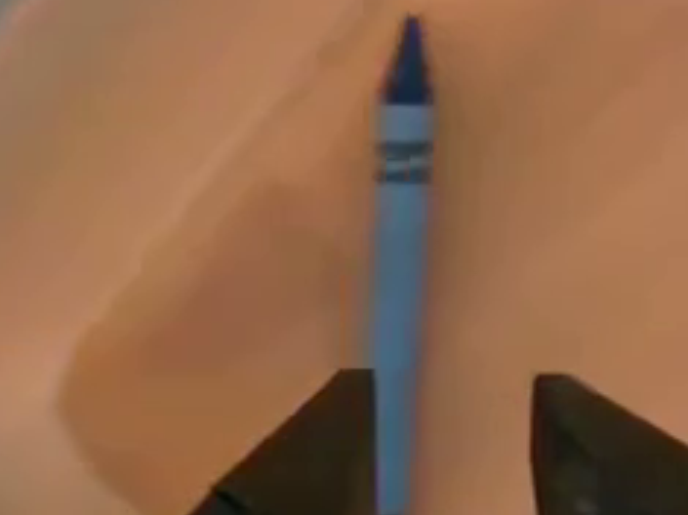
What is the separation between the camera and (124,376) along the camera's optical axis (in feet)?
0.563

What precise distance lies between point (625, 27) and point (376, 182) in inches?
1.78

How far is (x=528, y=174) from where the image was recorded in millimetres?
149

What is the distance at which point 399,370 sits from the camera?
0.152 metres

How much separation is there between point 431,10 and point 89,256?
0.227 feet

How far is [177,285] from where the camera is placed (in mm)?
167

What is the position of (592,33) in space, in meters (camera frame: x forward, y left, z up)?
(0.143, -0.038, 0.034)

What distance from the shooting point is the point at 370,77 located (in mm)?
152

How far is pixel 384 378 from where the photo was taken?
0.152 meters

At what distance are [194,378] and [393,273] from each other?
0.044 metres

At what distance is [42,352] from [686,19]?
0.120 m

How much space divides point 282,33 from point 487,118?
3.5 centimetres

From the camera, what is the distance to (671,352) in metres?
0.147

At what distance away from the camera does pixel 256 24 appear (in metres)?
0.147

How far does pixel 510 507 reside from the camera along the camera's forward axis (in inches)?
6.23

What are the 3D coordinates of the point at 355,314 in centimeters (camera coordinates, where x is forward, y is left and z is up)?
(16.0, -0.2, -1.0)

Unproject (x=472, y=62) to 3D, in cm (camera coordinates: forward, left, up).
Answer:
(14.8, -2.0, 3.1)

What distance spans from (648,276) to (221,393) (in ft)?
0.247
